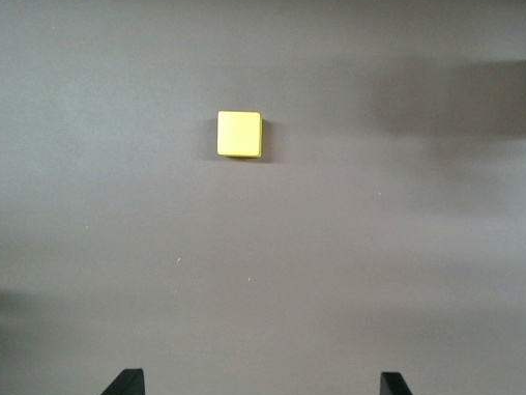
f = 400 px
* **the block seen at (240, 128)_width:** 5.1 centimetres
